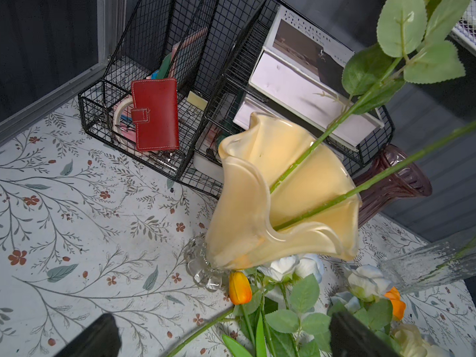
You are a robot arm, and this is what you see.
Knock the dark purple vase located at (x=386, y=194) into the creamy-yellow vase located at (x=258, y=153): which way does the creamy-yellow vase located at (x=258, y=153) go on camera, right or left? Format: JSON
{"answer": "left"}
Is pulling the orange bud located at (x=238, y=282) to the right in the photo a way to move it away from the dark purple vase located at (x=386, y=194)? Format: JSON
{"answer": "no"}
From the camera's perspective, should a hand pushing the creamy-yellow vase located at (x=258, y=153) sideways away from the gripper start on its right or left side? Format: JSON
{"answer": "left"}
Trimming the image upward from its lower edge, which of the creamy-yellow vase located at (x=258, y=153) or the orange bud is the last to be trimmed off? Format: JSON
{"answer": "the creamy-yellow vase"}
